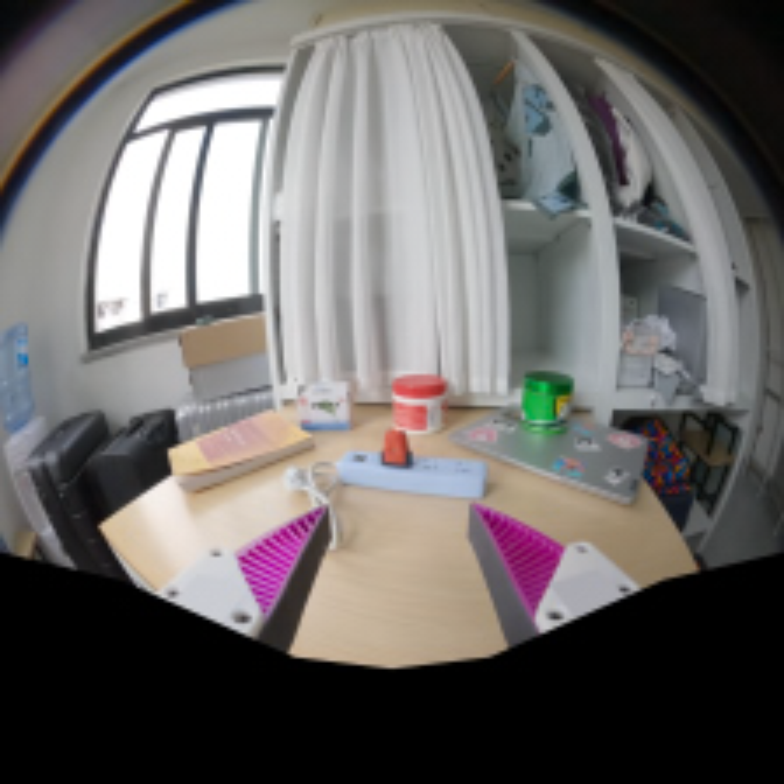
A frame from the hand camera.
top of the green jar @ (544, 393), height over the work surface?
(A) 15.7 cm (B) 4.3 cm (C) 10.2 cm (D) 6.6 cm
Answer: C
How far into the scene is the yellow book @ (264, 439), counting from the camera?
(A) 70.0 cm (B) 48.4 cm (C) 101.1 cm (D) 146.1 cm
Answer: B
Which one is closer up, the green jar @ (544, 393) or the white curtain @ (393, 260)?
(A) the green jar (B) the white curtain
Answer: A
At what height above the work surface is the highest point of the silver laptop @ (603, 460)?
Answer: 1.8 cm
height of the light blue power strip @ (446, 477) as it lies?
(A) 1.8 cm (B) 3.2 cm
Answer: B
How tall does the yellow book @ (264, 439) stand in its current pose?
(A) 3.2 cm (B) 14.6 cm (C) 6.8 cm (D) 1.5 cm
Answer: A
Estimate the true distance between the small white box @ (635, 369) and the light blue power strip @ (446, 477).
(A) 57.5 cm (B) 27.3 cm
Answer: A
